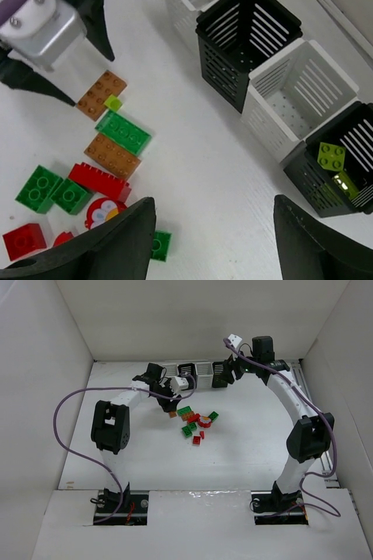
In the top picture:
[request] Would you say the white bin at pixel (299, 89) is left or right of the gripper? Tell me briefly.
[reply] It's right for the white bin at pixel (299, 89).
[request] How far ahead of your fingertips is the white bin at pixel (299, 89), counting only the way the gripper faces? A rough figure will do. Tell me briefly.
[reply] I'd say 23 cm.
